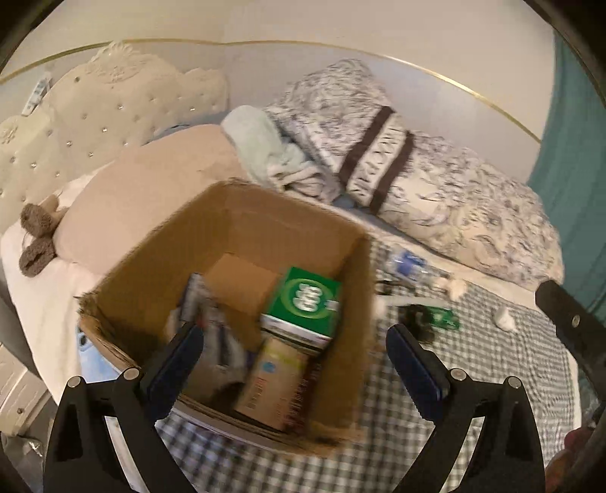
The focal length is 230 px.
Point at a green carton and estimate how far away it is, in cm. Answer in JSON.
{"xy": [302, 314], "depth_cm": 25.8}
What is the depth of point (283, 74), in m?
1.05
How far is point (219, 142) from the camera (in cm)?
54.2
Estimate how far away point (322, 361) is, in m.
0.25
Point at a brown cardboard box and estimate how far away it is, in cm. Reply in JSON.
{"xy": [241, 233], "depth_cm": 37.4}
